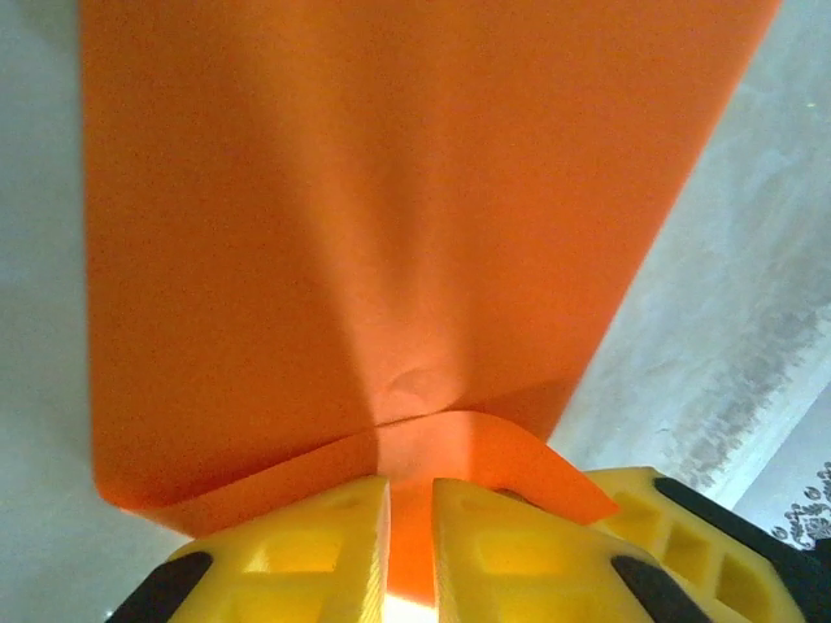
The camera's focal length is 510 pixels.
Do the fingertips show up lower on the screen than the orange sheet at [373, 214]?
yes

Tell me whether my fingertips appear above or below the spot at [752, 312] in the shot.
below

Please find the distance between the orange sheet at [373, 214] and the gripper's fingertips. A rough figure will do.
6 centimeters

